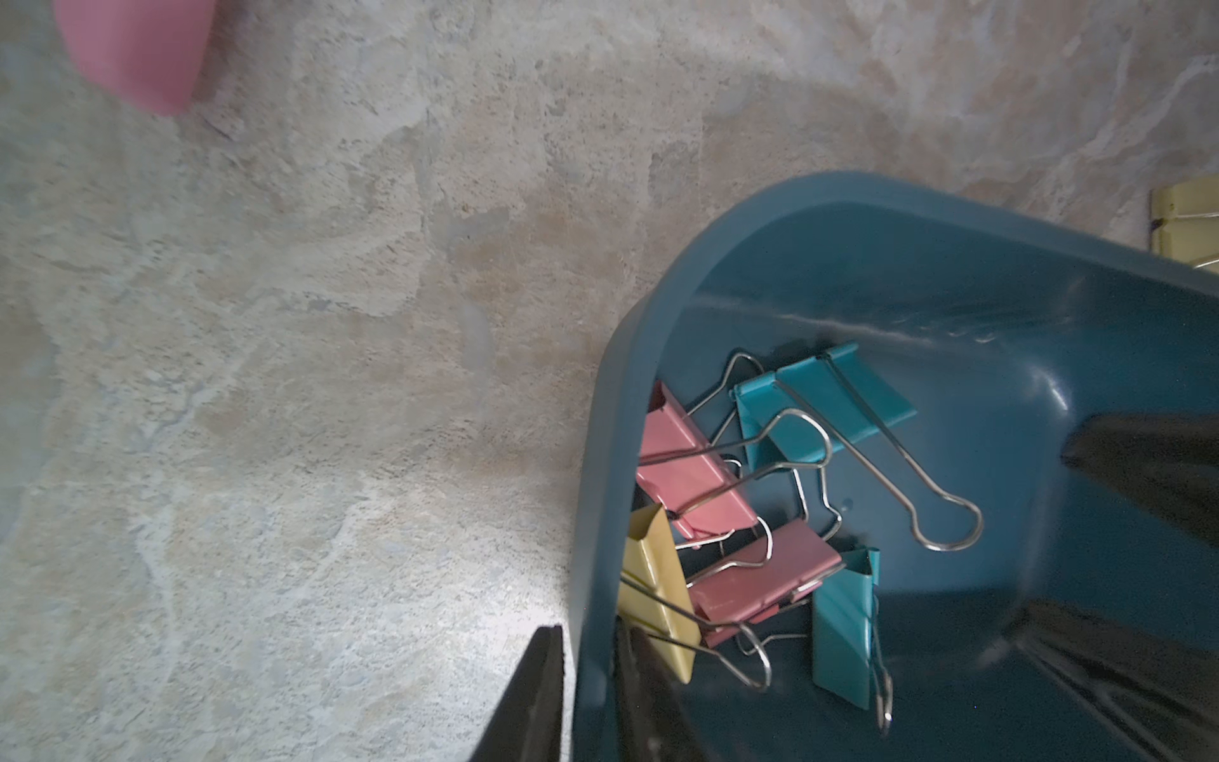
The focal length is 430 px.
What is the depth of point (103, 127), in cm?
10.0
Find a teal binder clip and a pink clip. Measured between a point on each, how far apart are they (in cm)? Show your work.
Teal binder clip: pixel (848, 665), depth ≈ 15.0 cm
Pink clip: pixel (734, 594), depth ≈ 13.9 cm
Gap in the image plane ≈ 5.2 cm
Depth gap = 15.0 − 13.9 = 1.1 cm
Distance = √(gap in the image plane² + depth gap²) = √(5.2² + 1.1²) = 5.3 cm
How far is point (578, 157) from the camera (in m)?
0.128
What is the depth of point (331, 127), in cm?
11.2
